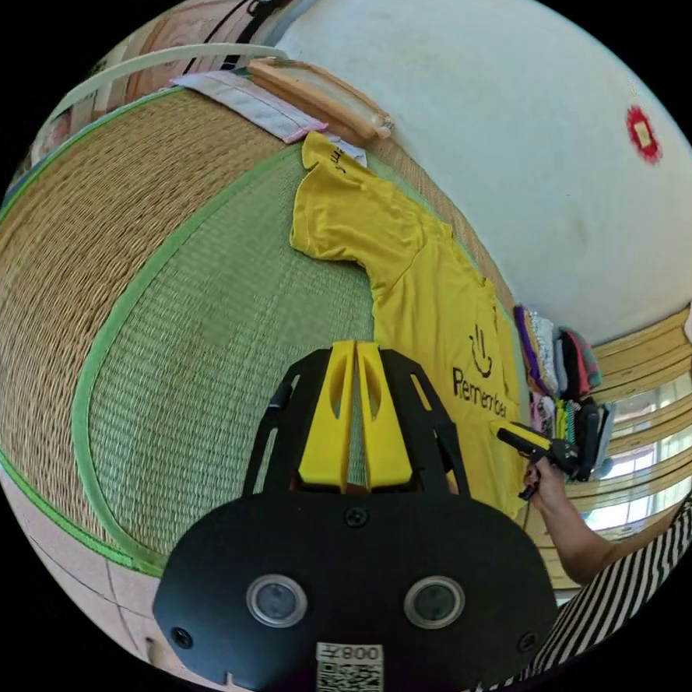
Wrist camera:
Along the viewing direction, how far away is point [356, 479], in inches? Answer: 7 in.
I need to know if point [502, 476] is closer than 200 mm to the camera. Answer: No.
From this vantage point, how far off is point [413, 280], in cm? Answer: 32 cm.
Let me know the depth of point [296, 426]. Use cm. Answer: 8 cm.
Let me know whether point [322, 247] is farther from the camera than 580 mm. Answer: No.
